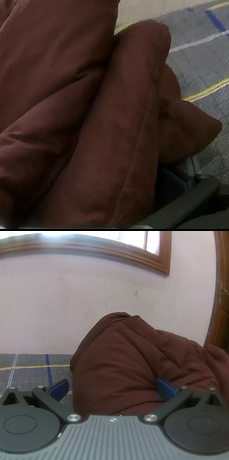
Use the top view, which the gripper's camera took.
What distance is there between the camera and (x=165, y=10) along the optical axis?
453 mm

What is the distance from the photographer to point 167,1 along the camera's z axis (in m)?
0.444

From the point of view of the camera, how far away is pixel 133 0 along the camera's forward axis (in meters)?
0.445

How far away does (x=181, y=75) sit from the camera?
26.0 cm

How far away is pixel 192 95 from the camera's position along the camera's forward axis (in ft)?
0.738

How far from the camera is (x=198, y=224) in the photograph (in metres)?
0.062

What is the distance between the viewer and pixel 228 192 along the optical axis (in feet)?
0.267
